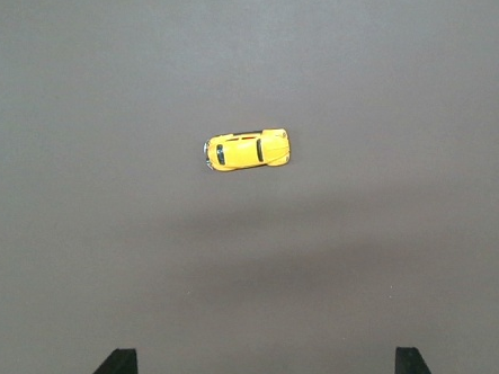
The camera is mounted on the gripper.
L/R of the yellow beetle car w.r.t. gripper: left
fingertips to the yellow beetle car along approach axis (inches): 16
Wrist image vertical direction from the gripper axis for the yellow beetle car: up
